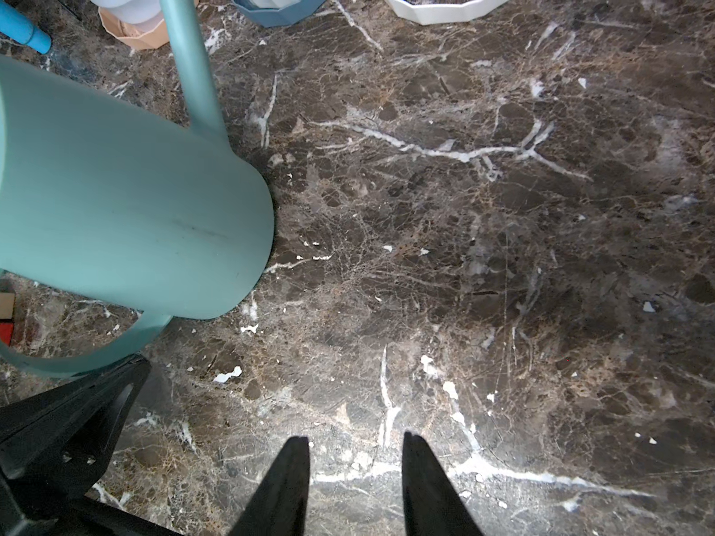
Prompt: Please report the left/right offset of the spout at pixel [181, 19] from the gripper.
Response: Left: 10.3 centimeters

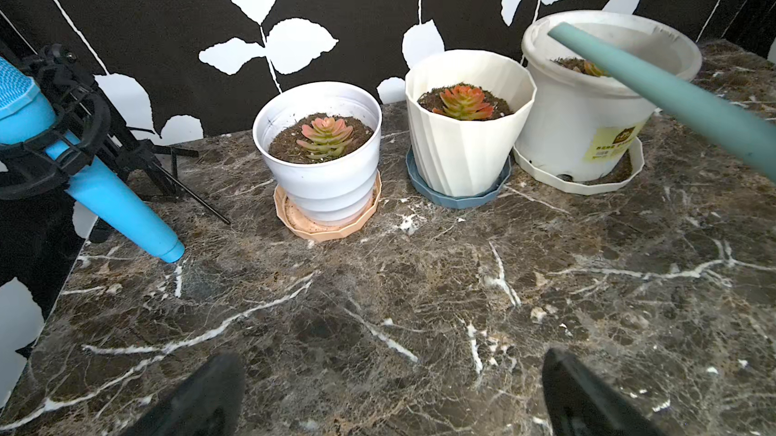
Prompt: Please report the left/right offset of the wide white pot at pixel [330, 189] from the gripper.
Response: Left: 5.9 centimeters

